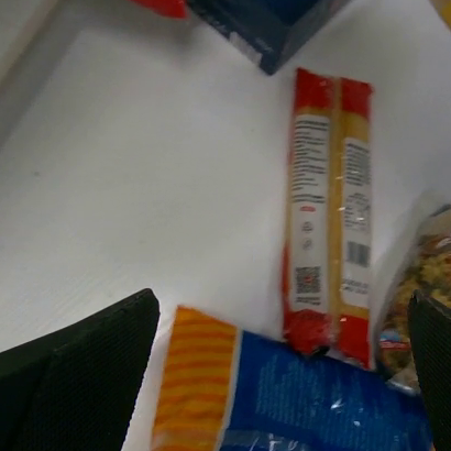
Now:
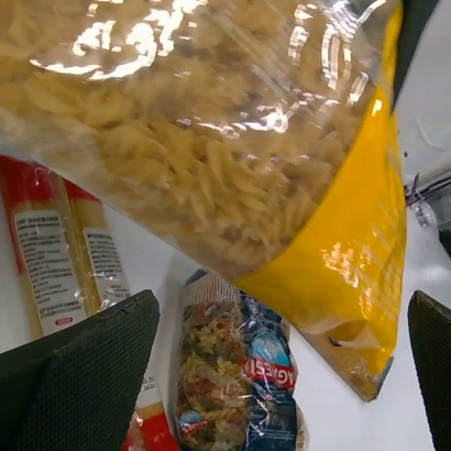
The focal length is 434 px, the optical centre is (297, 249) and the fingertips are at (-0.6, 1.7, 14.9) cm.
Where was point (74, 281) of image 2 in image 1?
[325, 179]
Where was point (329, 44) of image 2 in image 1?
out of view
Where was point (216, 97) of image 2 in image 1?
out of view
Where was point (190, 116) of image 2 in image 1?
out of view
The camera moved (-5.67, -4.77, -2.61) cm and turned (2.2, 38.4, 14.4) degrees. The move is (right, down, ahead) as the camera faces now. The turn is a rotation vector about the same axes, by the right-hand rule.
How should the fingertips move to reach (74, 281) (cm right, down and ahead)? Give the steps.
Match in image 1: (325, 179)
Lens distortion: small
Without the rotation = (325, 179) rotated by (-2.2, -38.4, -14.4) degrees = (-22, 220)
Shift in x = -22 - 74 = -96 px
Pixels from centre = -22 - 297 = -319 px
Depth = (focal length * move right - pixels from centre * move ahead) / shift = (434 * (-5.67) - (-319) * (-2.61)) / (-96) = (-2460.78 - 832.59) / (-96) = -3293.37 / (-96) = 34.3 cm
Right of the camera: about -17.8 cm
Down from the camera: about 2.5 cm
Offset = (right, down, depth) - fingertips = (-17.8, 2.5, 34.3) - (-0.6, 1.7, 14.9) = (-17.2, 0.8, 19.4) cm
Would the fingertips close on that exact spot? no
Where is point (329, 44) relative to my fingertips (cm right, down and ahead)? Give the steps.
Match in image 1: out of view, so can't triangulate
Depth: about 15.8 cm
Right of the camera = (x - centre x) * depth / focal length = (329 - 297) * 15.8 / 434 = 1.2 cm
Down from the camera = (y - centre y) * depth / focal length = (44 - 249) * 15.8 / 434 = -7.5 cm
Offset = (right, down, depth) - fingertips = (1.2, -7.5, 15.8) - (-0.6, 1.7, 14.9) = (1.8, -9.2, 0.9) cm
Would the fingertips close on that exact spot? no
